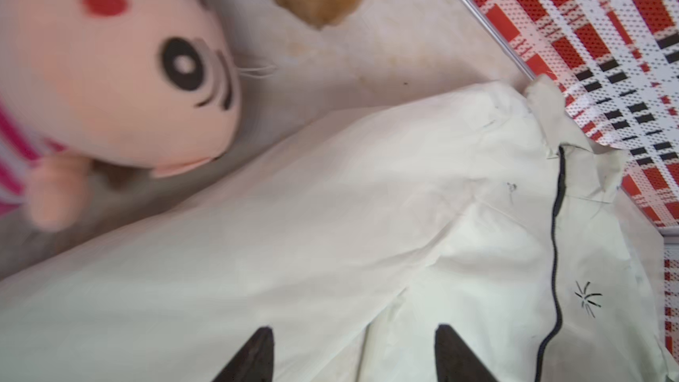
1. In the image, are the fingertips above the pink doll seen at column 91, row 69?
no
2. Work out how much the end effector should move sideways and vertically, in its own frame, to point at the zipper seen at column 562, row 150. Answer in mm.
314 millimetres to the right, 45 millimetres down
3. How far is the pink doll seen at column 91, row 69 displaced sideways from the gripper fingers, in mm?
110 millimetres to the left
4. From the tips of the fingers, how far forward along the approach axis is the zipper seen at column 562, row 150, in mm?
319 millimetres
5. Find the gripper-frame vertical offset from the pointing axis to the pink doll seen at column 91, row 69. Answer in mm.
79 millimetres up
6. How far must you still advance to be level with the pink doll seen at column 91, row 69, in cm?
5.9 centimetres
